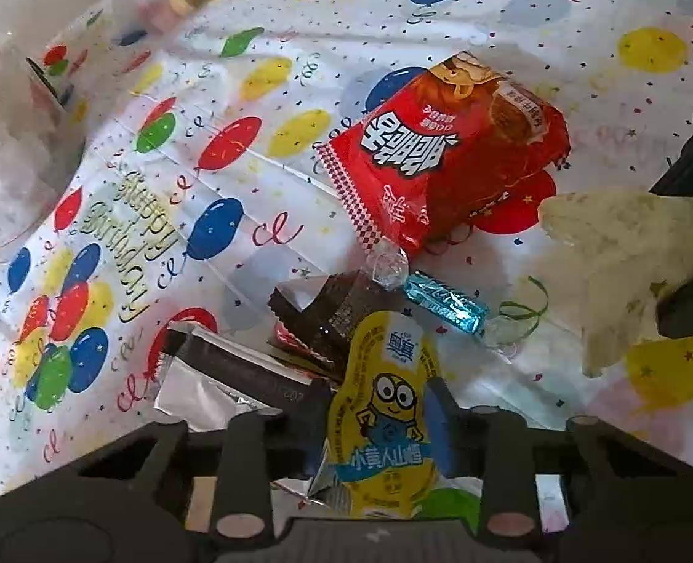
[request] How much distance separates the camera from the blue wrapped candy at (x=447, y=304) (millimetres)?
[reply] about 171 mm
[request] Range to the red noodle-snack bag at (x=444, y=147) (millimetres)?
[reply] about 179 mm
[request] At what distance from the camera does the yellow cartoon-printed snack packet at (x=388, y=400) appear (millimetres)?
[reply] about 143 mm
